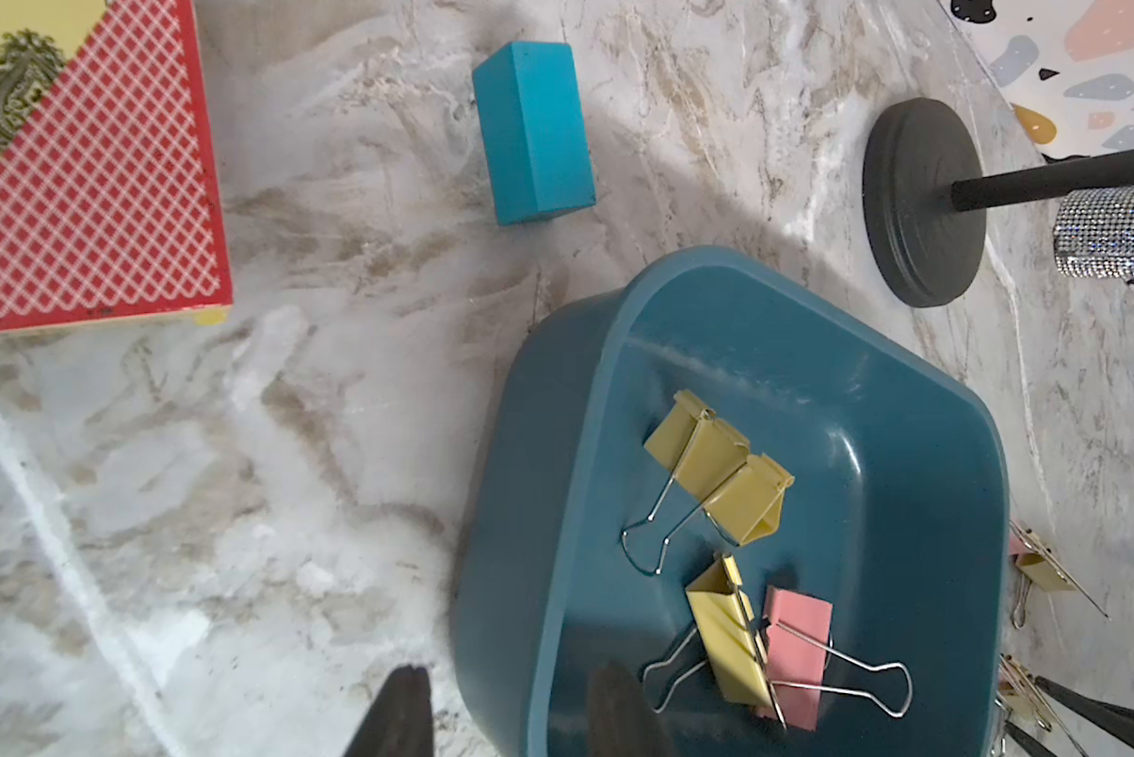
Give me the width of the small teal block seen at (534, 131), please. 3.4 cm
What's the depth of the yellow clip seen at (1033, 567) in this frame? Roughly 43.0 cm from the viewpoint.
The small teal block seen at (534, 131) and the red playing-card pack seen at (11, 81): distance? They're about 13.0 cm apart.
